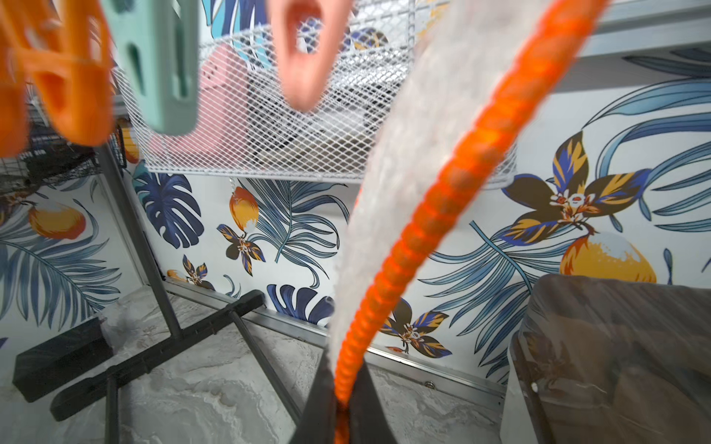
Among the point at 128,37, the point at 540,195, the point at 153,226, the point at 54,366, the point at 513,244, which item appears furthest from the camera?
the point at 153,226

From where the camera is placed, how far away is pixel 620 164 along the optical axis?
9.07 inches

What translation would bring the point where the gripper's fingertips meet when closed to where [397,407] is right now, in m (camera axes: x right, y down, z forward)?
(0.070, 0.187, 0.238)

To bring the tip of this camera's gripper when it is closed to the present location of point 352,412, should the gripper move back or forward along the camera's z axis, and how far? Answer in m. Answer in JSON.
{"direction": "back", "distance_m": 0.032}

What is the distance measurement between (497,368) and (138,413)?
51.7cm

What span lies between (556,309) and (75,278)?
852 millimetres

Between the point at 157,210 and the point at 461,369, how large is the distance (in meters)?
0.708

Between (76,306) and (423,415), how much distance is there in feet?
2.460

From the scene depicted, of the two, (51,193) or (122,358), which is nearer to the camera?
(122,358)

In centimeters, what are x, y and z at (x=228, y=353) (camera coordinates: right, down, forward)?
(-20.1, 21.9, 42.9)

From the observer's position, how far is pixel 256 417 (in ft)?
1.100

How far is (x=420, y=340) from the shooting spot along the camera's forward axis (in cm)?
40.4

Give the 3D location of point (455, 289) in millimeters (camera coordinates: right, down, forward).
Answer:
(155, 94, 346)

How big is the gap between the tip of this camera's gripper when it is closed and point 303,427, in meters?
0.037

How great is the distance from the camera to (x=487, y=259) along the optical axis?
0.314 metres

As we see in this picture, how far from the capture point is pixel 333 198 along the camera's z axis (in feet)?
1.243

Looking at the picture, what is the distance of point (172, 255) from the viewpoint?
0.646 m

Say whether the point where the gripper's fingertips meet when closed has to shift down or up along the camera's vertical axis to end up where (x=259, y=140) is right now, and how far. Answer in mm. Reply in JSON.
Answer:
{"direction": "up", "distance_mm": 125}

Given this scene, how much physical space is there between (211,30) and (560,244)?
0.512 m

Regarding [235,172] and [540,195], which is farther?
[540,195]

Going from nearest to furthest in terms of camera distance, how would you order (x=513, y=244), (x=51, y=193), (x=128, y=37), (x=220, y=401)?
1. (x=128, y=37)
2. (x=513, y=244)
3. (x=220, y=401)
4. (x=51, y=193)

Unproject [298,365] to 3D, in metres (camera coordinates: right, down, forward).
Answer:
(-0.074, 0.223, 0.401)

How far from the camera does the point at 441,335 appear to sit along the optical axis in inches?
15.07

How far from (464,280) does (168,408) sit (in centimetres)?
44.9

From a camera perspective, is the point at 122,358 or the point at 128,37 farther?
the point at 122,358

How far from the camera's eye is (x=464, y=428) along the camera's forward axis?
0.307m

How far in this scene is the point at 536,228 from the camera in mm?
278
